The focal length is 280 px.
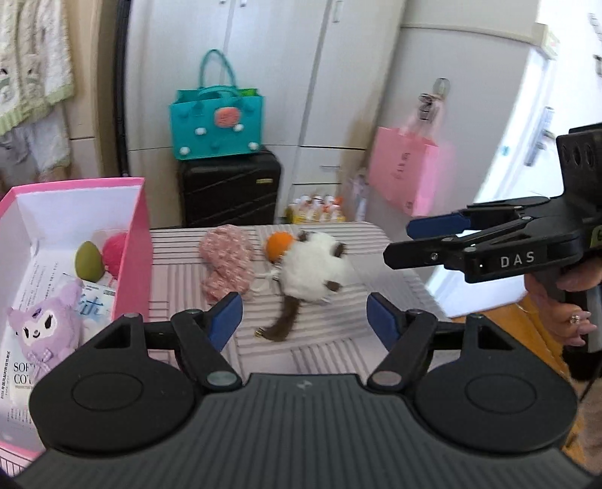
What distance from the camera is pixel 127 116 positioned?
79.5cm

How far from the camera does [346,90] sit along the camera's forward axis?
105.6cm

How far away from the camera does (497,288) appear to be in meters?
1.137

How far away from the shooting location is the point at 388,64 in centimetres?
103.3

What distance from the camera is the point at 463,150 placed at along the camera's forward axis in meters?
0.766

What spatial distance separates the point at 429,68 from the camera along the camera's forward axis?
33.76 inches

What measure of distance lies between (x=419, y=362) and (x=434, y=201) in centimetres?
95.7

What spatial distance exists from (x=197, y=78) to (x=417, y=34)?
0.883m

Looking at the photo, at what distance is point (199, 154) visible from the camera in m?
0.833

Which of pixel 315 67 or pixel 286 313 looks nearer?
pixel 286 313

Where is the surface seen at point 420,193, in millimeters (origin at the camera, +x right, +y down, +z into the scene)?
(398, -129, 889)

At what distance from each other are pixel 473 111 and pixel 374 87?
51.0cm

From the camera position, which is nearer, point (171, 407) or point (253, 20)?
point (171, 407)

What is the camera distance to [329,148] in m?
1.214

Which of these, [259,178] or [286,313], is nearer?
[286,313]

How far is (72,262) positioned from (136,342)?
325 mm

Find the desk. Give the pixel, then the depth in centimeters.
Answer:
(331,354), 27.8 centimeters

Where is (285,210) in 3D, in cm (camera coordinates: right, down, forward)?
(-8.3, -10.4, 134.4)
